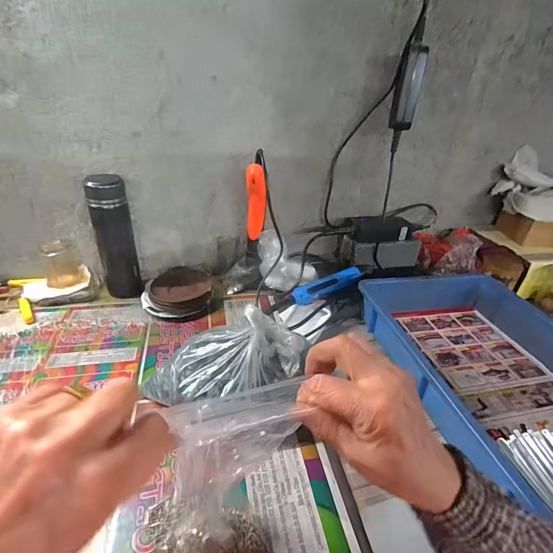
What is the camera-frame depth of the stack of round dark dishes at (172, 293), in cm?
65.7
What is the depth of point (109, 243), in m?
0.591
